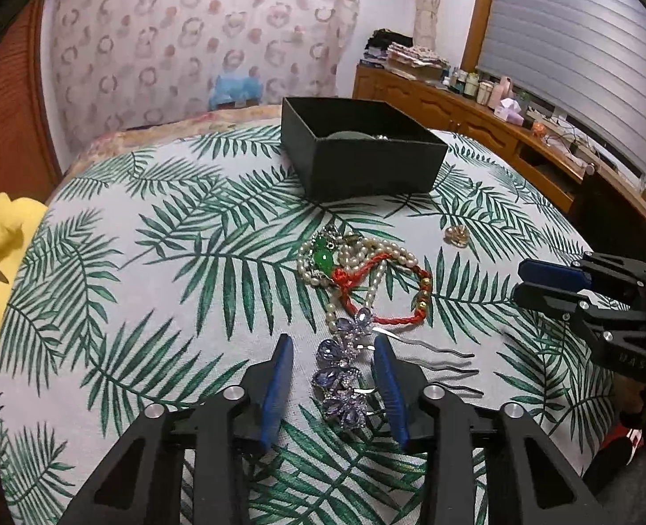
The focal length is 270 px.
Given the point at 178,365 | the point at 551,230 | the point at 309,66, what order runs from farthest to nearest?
the point at 309,66, the point at 551,230, the point at 178,365

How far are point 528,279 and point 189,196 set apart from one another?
28.4 centimetres

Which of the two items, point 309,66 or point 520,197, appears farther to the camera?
point 309,66

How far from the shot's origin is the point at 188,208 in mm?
203

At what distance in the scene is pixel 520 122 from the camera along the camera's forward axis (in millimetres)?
1008

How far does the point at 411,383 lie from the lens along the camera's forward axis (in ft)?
0.268

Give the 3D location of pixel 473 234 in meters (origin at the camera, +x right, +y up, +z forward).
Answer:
(0.137, 0.027, 0.221)

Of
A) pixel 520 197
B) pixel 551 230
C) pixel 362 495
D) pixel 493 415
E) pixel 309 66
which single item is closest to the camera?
pixel 493 415

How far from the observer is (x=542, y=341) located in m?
0.149

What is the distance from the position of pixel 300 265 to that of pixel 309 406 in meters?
0.086

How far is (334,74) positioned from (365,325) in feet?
7.408

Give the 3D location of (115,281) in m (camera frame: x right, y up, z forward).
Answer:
(-0.143, -0.011, 0.147)

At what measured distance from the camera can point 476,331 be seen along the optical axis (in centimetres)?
15.3

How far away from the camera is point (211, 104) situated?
160.5 centimetres

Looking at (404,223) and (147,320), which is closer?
(147,320)

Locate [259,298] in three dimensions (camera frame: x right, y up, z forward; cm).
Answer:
(-3.7, -2.1, 15.4)

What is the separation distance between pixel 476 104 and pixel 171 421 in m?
1.750

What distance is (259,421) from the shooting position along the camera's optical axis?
0.069 metres

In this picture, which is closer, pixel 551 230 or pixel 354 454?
pixel 354 454

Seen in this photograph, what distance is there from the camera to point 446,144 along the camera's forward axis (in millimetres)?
212

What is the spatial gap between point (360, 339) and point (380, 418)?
0.140ft

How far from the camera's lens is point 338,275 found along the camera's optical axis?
0.499ft

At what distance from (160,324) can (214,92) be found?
2064mm
